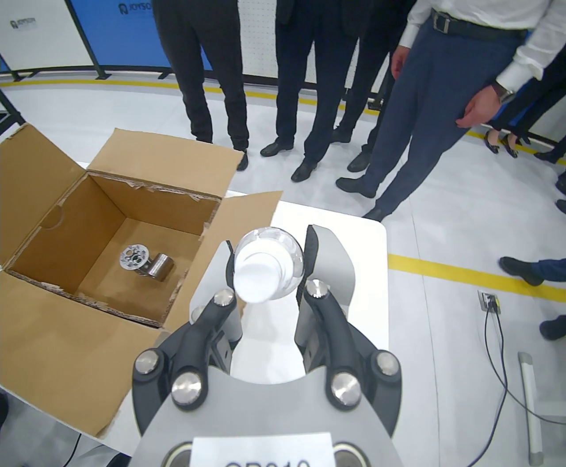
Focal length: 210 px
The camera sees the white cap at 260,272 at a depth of 0.091 m.
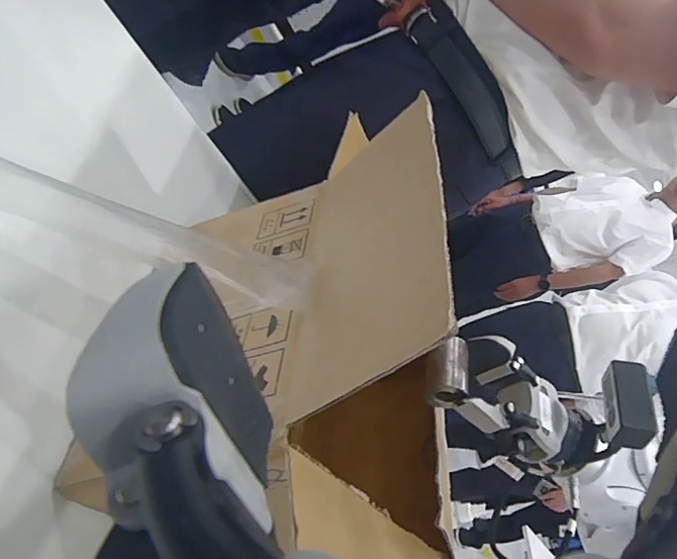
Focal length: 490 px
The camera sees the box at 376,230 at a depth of 0.304 m.
